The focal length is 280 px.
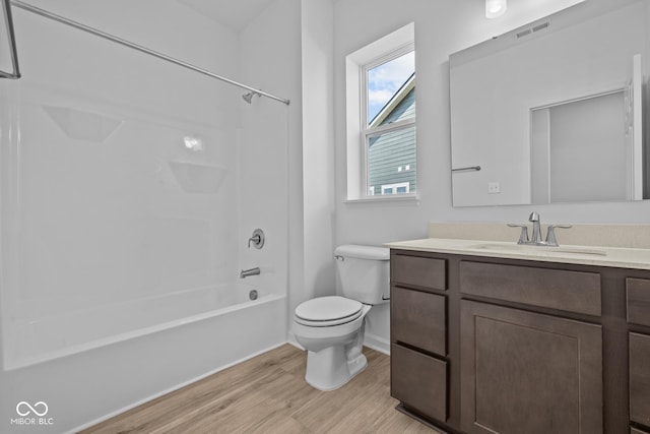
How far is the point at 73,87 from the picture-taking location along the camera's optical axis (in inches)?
75.9

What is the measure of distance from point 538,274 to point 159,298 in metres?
2.47

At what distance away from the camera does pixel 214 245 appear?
2596mm

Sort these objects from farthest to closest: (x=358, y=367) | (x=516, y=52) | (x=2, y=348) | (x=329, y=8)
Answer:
(x=329, y=8)
(x=358, y=367)
(x=516, y=52)
(x=2, y=348)

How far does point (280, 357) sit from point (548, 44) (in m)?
2.39

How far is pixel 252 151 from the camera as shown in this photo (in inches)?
103

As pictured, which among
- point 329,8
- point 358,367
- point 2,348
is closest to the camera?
point 2,348

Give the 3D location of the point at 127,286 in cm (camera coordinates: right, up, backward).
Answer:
(-149, -52, -214)

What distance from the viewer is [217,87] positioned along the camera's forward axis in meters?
2.64

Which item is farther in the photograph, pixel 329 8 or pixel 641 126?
pixel 329 8

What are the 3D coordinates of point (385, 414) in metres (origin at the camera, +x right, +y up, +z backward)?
(0.30, -0.99, -1.42)

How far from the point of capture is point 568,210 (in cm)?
136

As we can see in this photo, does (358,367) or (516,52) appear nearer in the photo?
(516,52)

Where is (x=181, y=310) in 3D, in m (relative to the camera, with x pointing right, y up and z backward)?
(-1.19, -0.77, -2.36)

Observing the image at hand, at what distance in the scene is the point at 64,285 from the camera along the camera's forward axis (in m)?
1.89

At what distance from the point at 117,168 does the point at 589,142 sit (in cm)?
288

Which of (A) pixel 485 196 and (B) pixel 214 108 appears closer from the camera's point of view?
(A) pixel 485 196

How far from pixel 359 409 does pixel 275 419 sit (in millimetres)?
423

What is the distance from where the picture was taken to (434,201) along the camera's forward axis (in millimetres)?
1818

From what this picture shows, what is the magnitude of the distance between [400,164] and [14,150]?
2.49 meters

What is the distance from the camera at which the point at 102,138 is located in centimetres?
205

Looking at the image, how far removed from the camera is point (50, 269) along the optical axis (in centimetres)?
183

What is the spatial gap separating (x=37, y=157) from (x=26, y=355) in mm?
1226
